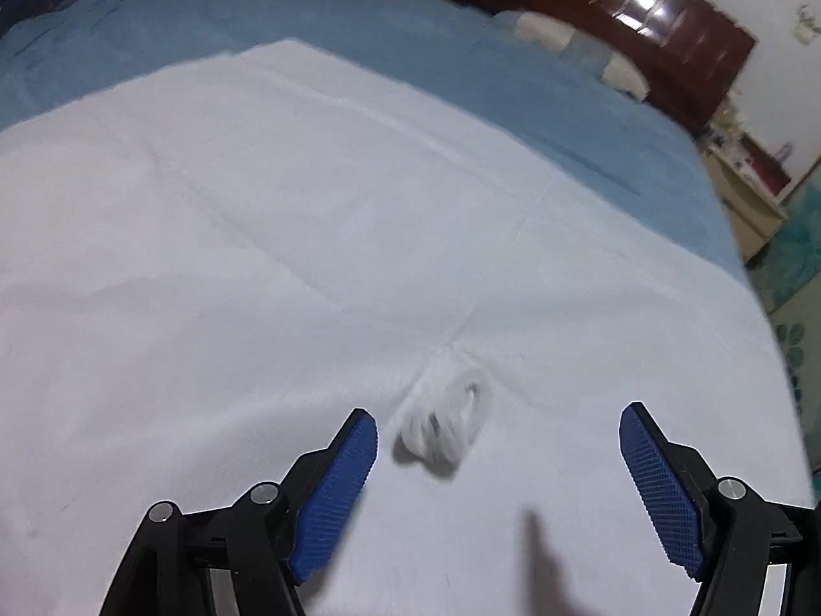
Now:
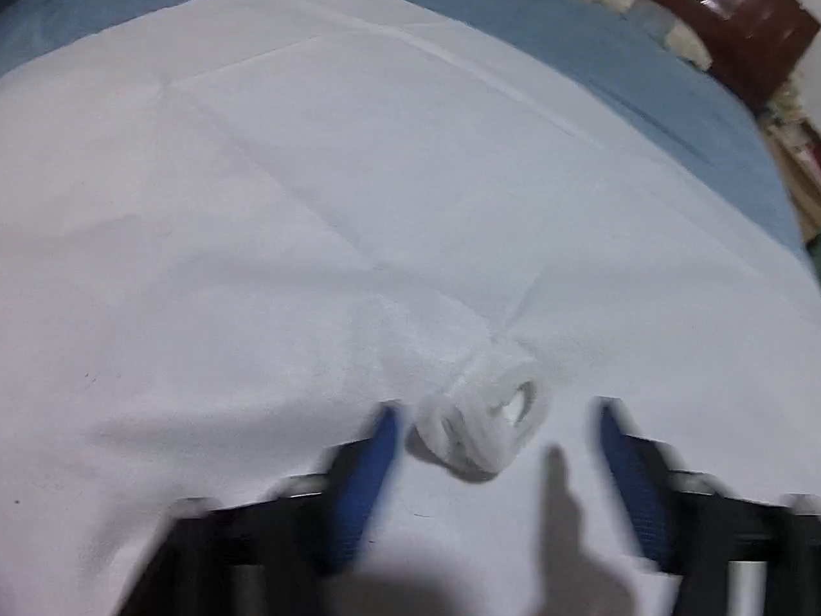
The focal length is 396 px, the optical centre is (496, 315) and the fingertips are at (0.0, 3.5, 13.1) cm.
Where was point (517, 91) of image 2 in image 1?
[457, 153]
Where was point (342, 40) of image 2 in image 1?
[302, 115]
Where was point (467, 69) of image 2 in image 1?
[408, 138]
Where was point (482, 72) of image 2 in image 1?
[421, 139]
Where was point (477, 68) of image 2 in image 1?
[417, 135]
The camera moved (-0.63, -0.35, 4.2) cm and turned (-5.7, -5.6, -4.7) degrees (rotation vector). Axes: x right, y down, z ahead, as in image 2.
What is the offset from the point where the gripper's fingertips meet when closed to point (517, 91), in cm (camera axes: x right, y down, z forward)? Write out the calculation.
Match in image 1: (457, 153)
Lens distortion: too large to triangulate
Depth ~ 25.3 cm
Right of the camera ~ 1.5 cm
Down from the camera ~ -16.2 cm
Offset = (right, down, depth) - fingertips = (1.5, -16.2, 25.3) - (0.0, 3.5, 13.1) = (1.5, -19.7, 12.2) cm
Would closing now pinch that exact spot? no
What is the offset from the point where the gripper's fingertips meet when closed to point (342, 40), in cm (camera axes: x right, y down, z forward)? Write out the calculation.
Match in image 1: (302, 115)
Lens distortion: too large to triangulate
Depth ~ 20.6 cm
Right of the camera ~ -10.4 cm
Down from the camera ~ -18.7 cm
Offset = (right, down, depth) - fingertips = (-10.4, -18.7, 20.6) - (0.0, 3.5, 13.1) = (-10.4, -22.2, 7.5) cm
Would closing now pinch that exact spot? no
